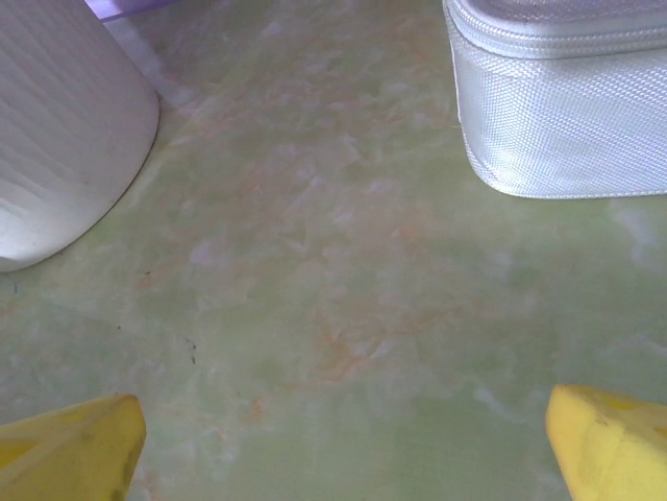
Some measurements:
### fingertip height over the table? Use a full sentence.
To bring its tips level with the table, the hand must descend 91 mm.

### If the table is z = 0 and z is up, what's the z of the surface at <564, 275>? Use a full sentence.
The surface at <564, 275> is 0 mm above the table.

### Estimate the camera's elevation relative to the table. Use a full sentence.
The camera is 185 mm above the table.

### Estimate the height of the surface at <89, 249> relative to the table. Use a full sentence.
Relative to the table, the height of the surface at <89, 249> is 0 mm.

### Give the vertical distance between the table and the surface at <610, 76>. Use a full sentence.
The surface at <610, 76> is 73 mm above the table.

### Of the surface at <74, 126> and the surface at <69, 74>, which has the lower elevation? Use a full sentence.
Of the surface at <74, 126> and the surface at <69, 74>, the surface at <74, 126> is lower.

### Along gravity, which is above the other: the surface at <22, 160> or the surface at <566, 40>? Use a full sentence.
The one that's higher is the surface at <566, 40>.

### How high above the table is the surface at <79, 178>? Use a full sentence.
The surface at <79, 178> is 33 mm above the table.

